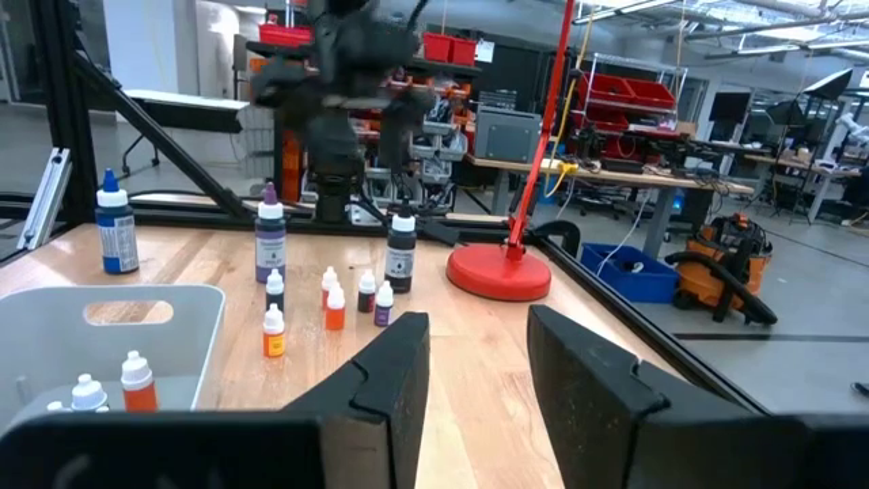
<question>With sorted(objs, key=lambda o: -o.x), would the small orange bottle located at [137, 375] appear before or after a detection at the image's centre column?</question>
<answer>After</answer>
<question>If the left and right halves of the photo were swapped, would the small orange bottle located at [137, 375] end up in the left half?</question>
<answer>No</answer>
